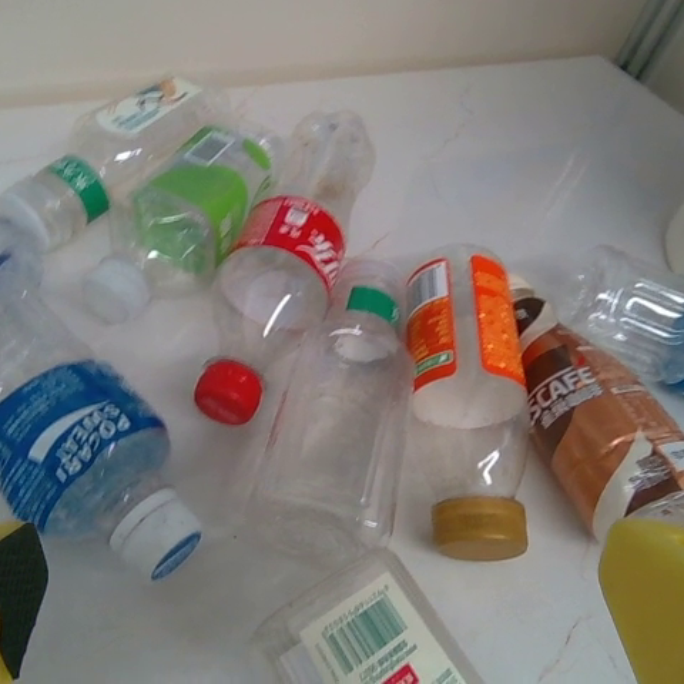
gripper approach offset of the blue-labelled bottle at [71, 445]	10 centimeters
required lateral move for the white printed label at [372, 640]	right
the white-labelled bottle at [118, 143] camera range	34 centimeters
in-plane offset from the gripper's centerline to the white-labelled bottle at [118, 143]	left 12 centimeters / up 3 centimeters
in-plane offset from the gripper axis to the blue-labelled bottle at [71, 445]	left 9 centimeters / down 5 centimeters
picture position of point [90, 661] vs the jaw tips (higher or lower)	lower
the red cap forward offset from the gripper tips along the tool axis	15 centimeters
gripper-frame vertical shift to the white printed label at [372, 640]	down 9 centimeters
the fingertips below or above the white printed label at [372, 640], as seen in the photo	above
